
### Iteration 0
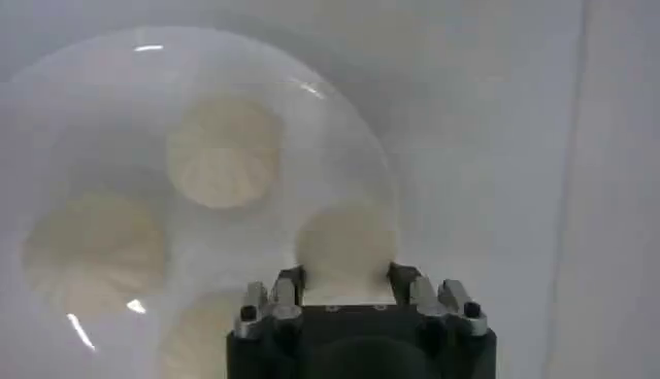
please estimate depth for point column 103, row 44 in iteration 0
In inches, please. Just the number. 8

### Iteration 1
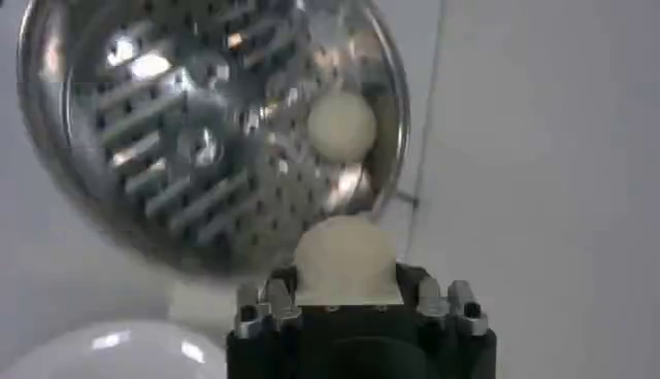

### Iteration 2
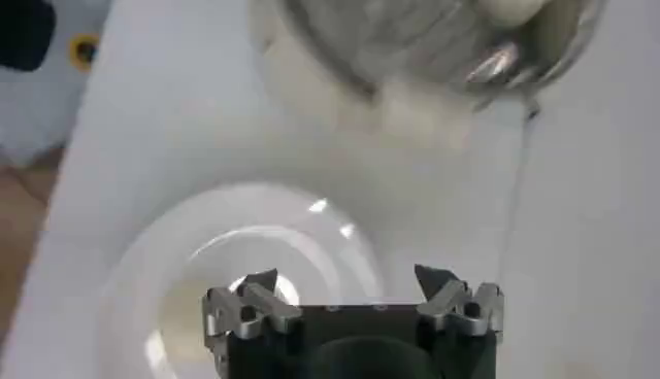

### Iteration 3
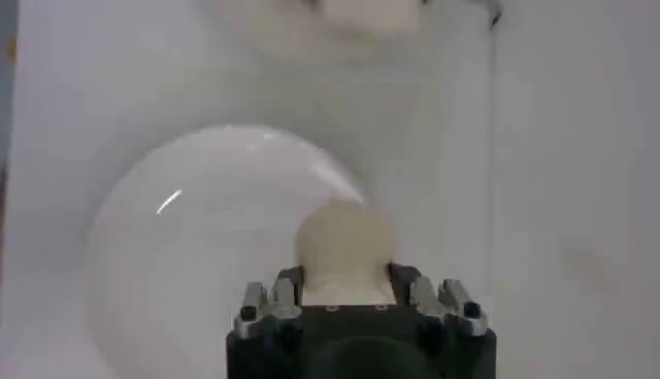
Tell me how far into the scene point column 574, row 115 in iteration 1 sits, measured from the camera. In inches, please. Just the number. 15
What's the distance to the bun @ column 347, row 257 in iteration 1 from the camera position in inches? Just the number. 8
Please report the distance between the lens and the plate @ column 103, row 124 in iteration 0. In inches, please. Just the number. 9
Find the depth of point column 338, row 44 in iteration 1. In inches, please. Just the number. 14
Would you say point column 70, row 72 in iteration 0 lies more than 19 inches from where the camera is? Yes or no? no
